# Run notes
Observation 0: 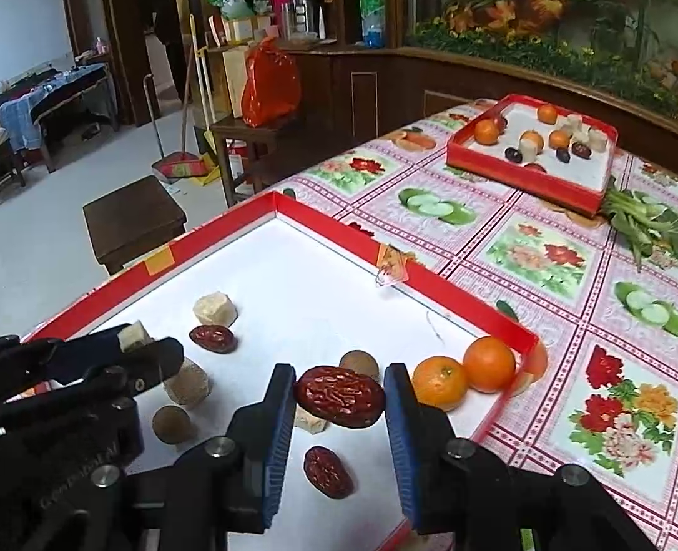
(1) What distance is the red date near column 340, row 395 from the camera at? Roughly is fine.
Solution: 11 cm
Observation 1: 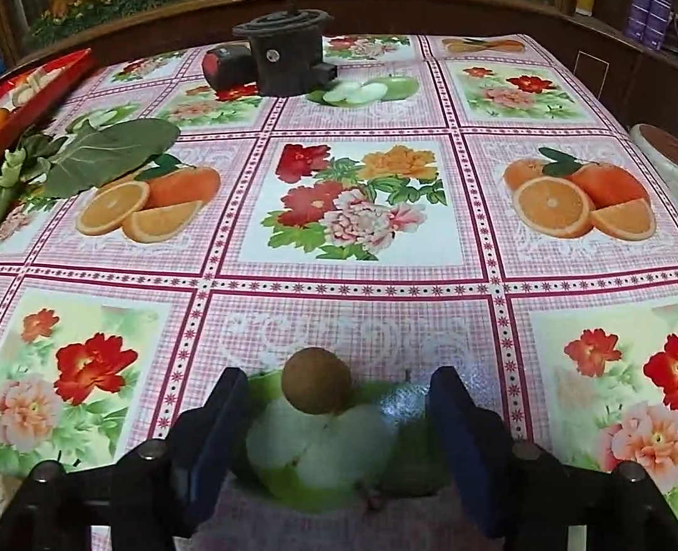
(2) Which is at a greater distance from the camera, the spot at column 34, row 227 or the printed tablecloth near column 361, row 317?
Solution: The spot at column 34, row 227
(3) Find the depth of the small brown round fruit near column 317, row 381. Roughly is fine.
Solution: 10 cm
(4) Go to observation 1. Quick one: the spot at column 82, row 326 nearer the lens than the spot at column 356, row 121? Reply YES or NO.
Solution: YES
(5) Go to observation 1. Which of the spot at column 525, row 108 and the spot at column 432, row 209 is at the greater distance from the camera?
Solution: The spot at column 525, row 108
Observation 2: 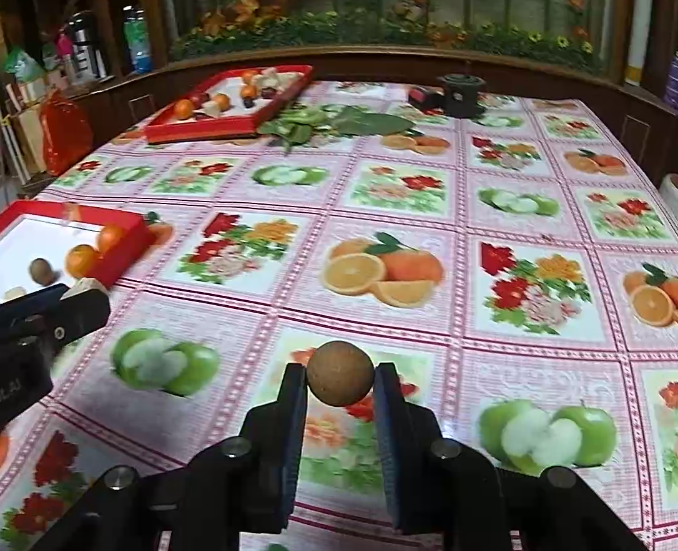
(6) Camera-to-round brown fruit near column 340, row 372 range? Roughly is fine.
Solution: 11 cm
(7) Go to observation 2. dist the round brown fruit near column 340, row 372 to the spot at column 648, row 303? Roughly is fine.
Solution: 25 cm
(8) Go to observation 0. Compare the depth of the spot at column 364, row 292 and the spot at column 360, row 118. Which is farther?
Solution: The spot at column 360, row 118
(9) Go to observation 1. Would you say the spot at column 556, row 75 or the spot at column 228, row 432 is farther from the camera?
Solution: The spot at column 556, row 75
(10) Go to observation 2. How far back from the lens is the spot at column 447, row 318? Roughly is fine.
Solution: 23 cm
